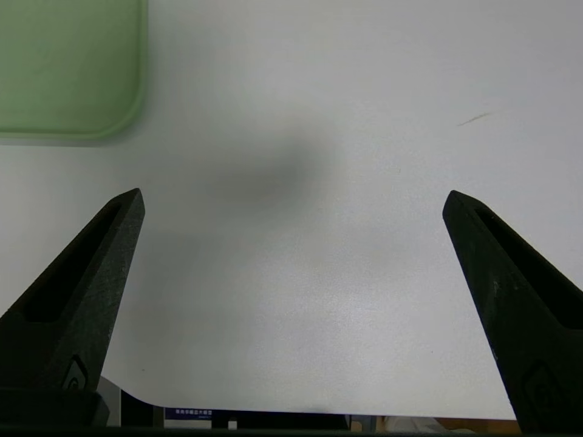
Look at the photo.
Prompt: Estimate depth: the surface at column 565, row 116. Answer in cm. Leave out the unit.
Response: 25.0

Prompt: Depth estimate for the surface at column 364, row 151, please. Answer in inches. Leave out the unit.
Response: 9.6

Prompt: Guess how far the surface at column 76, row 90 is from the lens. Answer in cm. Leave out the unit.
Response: 22.8

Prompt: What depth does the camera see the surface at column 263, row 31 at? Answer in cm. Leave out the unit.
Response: 23.6

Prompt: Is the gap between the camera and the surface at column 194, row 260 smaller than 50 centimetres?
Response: yes

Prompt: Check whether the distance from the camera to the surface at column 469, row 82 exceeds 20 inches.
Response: no

